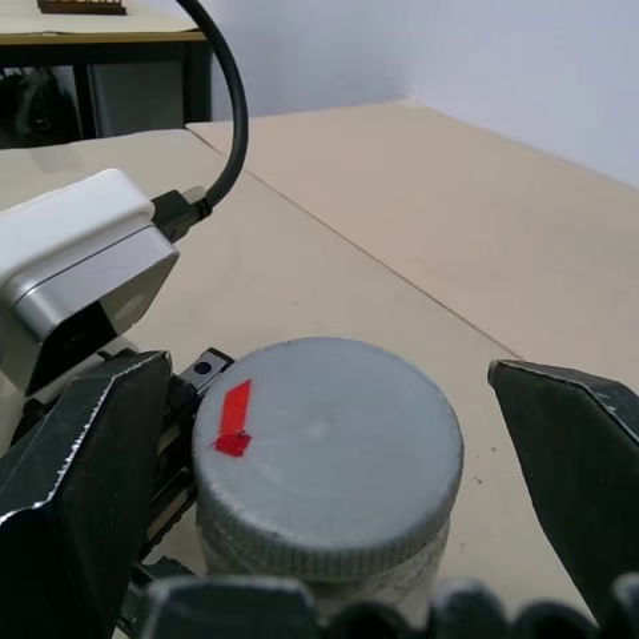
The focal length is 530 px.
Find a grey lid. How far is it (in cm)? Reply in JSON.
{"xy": [334, 485], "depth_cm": 8.4}
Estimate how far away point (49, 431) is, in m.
0.066
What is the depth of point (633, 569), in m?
0.065
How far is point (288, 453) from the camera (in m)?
0.087
